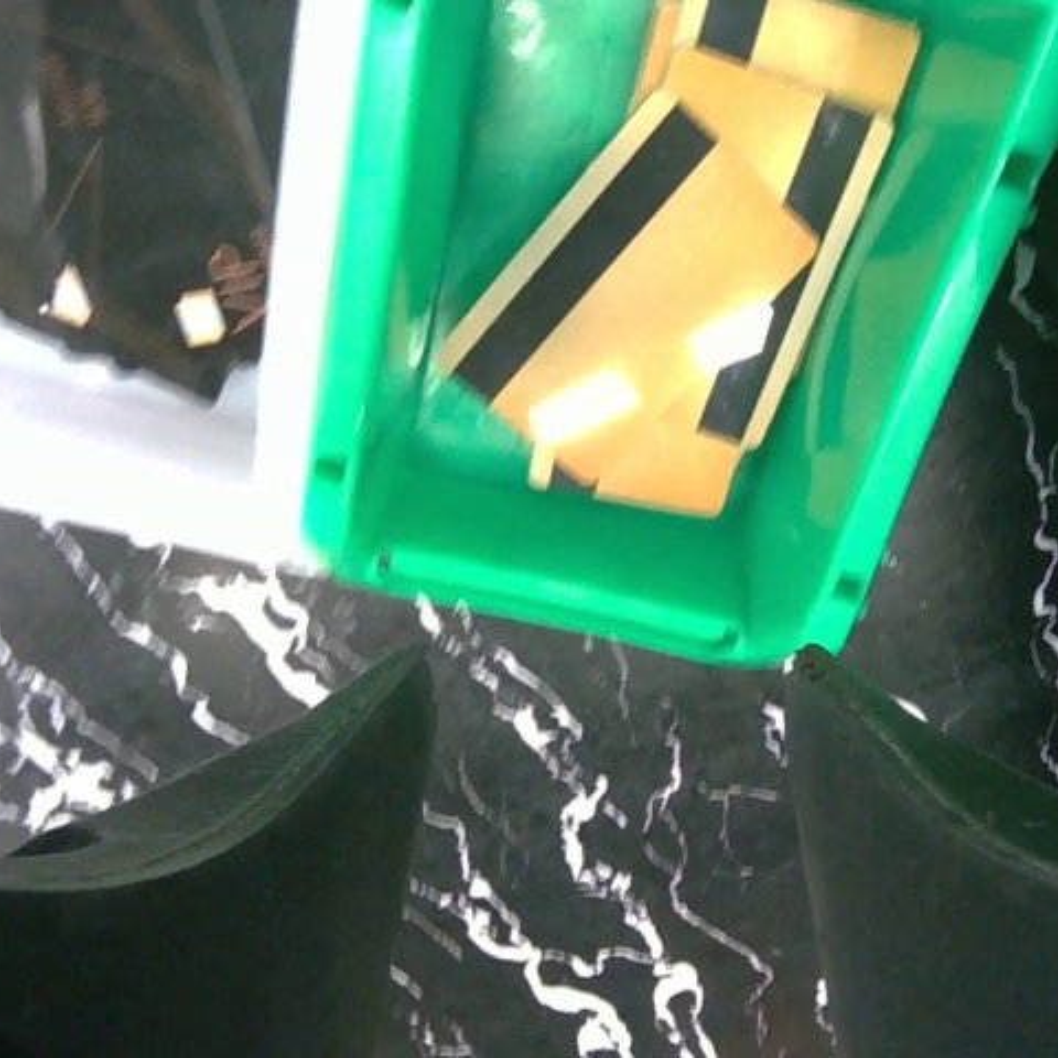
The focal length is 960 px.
The estimated depth of the card at column 673, row 247 from the camera is 23.1 centimeters.
The real-world width of the card at column 673, row 247 is close to 5.5 centimeters.
The estimated length of the card at column 673, row 247 is 8.6 centimeters.
